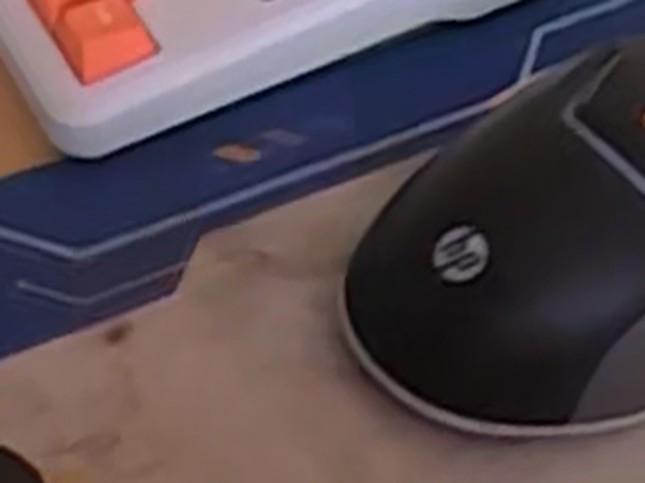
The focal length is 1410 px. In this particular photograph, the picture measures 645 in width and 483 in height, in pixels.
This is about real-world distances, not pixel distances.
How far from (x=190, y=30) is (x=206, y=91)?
0.047ft

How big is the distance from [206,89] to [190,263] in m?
0.044

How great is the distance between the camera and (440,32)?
0.345m

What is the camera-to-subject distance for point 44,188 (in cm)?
31.4

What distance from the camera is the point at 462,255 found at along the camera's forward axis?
10.42 inches

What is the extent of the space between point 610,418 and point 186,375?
81 millimetres

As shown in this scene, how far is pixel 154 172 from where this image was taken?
317 millimetres

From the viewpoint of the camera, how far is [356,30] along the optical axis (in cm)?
33.3

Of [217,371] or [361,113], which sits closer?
[217,371]

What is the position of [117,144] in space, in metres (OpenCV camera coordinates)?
(-0.046, -0.022, 0.315)

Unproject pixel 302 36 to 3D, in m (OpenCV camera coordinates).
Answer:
(-0.005, -0.047, 0.323)

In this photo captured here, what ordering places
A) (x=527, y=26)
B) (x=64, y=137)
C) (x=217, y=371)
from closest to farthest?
(x=217, y=371) < (x=64, y=137) < (x=527, y=26)

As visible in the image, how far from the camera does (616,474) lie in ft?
0.888

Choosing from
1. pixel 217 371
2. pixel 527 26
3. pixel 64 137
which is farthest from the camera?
pixel 527 26

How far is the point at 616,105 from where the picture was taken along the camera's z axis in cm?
27.7

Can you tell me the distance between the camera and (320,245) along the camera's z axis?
30.5 cm

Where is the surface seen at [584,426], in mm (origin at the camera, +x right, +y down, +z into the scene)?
(47, 34, 270)

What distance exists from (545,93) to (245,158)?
0.070m

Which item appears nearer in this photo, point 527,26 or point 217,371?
point 217,371

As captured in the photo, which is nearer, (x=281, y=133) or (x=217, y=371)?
(x=217, y=371)

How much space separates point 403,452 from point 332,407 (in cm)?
1.8

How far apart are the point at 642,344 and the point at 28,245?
0.128 metres

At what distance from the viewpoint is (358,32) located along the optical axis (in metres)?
0.334
